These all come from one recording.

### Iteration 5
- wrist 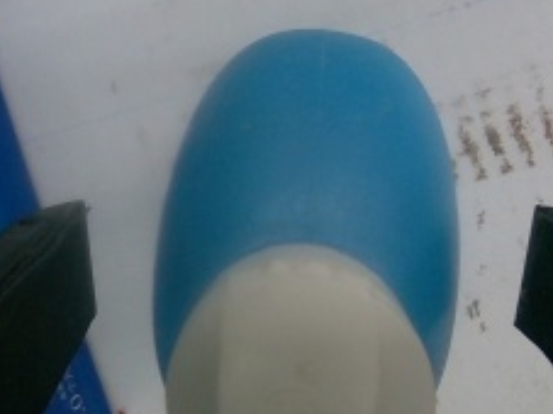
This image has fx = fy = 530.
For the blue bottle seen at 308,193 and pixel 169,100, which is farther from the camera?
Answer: pixel 169,100

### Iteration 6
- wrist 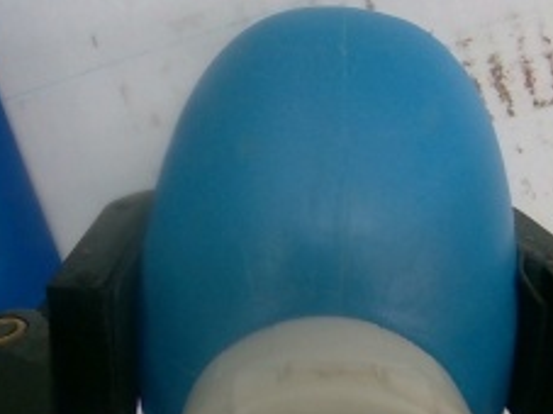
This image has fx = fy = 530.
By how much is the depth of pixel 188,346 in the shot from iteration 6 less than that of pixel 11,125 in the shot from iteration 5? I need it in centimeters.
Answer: 17.1 centimeters
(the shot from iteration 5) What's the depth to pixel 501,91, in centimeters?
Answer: about 23.6 centimeters
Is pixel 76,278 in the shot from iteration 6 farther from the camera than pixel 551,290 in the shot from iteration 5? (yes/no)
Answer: no
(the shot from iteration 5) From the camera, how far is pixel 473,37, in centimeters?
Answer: about 23.2 centimeters
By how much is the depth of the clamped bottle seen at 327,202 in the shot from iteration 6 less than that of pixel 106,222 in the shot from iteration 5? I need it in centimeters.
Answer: 18.3 centimeters
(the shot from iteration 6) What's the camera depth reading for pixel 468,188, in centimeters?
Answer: about 8.0 centimeters
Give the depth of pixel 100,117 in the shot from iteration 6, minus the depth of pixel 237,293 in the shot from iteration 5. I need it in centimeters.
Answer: 18.3 centimeters
